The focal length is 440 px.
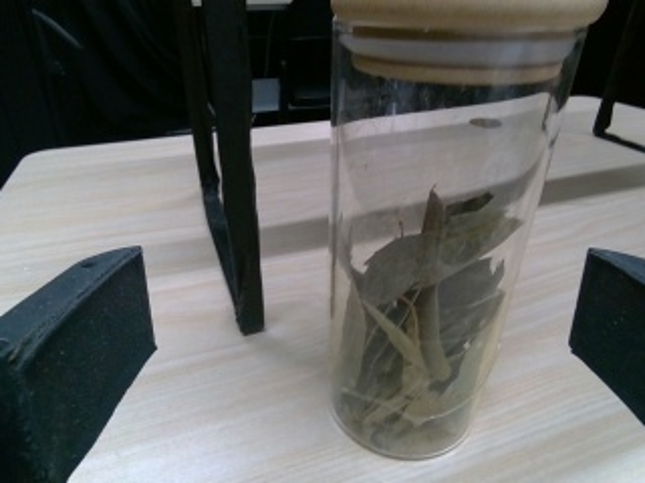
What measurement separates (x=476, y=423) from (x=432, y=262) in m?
0.097

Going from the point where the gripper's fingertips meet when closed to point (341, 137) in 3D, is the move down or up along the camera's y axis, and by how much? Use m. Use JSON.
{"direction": "up", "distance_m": 0.037}

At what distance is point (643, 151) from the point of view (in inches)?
18.40

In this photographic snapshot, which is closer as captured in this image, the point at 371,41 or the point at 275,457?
the point at 371,41

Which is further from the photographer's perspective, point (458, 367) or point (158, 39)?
point (158, 39)

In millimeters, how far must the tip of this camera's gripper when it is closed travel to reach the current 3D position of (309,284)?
154

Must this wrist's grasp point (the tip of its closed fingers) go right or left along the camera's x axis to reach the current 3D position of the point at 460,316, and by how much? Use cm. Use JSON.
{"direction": "right", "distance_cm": 3.2}

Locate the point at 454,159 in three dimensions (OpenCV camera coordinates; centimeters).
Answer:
(3.3, -2.0, 10.9)

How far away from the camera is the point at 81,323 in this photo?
0.231 ft

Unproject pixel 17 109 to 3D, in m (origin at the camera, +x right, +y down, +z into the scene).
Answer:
(-0.953, -0.413, 1.355)

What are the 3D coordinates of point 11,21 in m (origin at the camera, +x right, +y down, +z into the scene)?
(-0.899, -0.638, 1.253)

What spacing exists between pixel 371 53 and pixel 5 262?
294 millimetres

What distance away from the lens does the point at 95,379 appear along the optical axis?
74 millimetres

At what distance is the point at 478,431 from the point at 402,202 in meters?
0.115

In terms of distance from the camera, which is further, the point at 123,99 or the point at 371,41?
the point at 123,99

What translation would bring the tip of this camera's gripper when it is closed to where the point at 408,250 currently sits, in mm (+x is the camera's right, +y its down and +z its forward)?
(15, -5, 11)

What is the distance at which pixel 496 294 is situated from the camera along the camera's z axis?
13.4cm

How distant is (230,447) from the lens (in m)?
0.172

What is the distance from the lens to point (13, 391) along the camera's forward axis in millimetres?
56

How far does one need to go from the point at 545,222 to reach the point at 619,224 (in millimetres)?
56

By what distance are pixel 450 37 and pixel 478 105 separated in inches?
0.69

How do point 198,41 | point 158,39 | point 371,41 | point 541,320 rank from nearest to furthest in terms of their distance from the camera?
point 371,41
point 541,320
point 198,41
point 158,39

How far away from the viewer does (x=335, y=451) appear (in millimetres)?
171

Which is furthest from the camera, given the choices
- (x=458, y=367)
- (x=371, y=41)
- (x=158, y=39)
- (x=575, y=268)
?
(x=158, y=39)

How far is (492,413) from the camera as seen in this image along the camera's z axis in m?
0.186

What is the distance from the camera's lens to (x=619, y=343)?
0.083 m

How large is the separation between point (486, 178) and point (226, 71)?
0.331 feet
